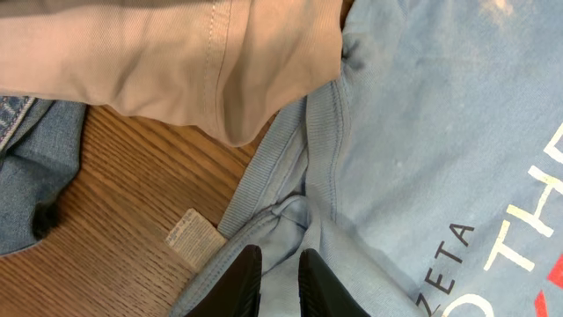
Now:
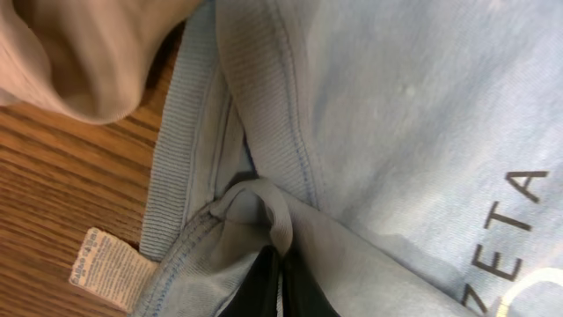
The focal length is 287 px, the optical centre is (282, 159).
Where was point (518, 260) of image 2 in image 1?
[452, 280]
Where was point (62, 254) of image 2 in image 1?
[165, 222]
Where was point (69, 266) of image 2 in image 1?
[167, 231]
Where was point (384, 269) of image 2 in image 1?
[369, 271]
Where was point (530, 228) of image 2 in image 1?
[461, 261]
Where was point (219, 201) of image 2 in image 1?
[279, 205]
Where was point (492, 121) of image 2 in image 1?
[443, 190]
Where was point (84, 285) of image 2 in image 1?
[172, 246]
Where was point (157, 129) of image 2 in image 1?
[251, 156]
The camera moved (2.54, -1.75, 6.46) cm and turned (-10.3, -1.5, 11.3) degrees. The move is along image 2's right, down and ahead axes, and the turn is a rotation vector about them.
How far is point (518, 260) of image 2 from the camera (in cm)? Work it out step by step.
Match in image 1: (452, 280)
Lens distortion: small
With the camera's turn undone = (452, 280) rotated by (10.3, 1.5, -11.3) degrees = (469, 190)
Disparity in y = 190 - 260 = -70 px
Pixels from centre = 190 - 159 = 31 px
Depth = (focal length * move down - pixels from centre * move ahead) / disparity = (287 * (-1.75) - 31 * 6.46) / (-70) = (-502.25 - 200.26) / (-70) = -702.51 / (-70) = 10.0 cm
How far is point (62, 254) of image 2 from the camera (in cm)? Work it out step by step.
Match in image 1: (165, 222)
Lens distortion: small
With the camera's turn undone = (165, 222) rotated by (10.3, 1.5, -11.3) degrees = (186, 189)
Disparity in x = 186 - 62 = 124 px
Pixels from centre = 186 - 282 = -96 px
Depth = (focal length * move right - pixels from centre * move ahead) / disparity = (287 * 2.54 - (-96) * 6.46) / 124 = (728.98 - (-620.16)) / 124 = 1349.14 / 124 = 10.9 cm
